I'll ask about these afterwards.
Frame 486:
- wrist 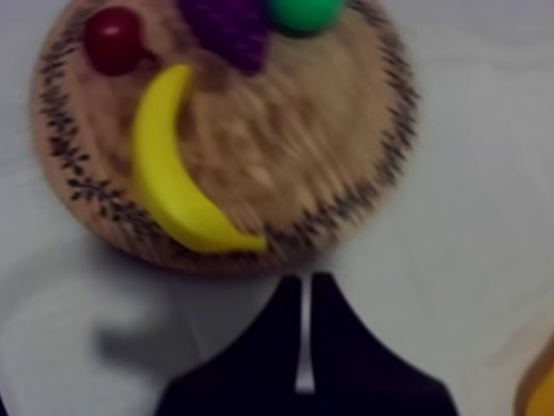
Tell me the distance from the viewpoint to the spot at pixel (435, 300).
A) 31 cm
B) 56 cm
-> A
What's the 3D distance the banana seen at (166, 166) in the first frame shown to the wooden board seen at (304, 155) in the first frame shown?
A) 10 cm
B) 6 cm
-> A
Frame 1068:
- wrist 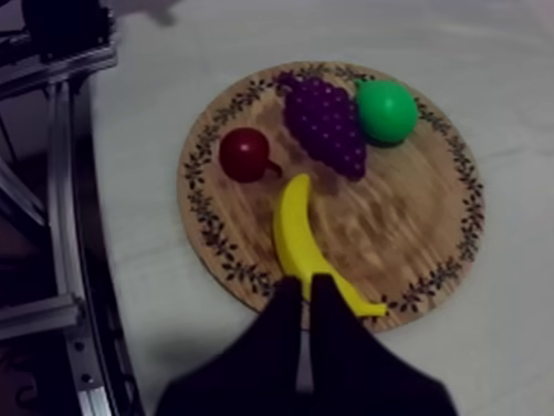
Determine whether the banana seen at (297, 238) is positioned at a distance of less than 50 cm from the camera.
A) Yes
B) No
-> A
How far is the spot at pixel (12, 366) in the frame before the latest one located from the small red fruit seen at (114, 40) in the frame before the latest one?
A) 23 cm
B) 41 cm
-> A
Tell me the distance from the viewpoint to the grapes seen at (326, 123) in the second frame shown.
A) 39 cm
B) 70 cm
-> A
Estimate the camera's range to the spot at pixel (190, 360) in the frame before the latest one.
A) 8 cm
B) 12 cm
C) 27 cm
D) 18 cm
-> C
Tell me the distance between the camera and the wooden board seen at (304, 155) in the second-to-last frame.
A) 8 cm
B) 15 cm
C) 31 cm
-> C
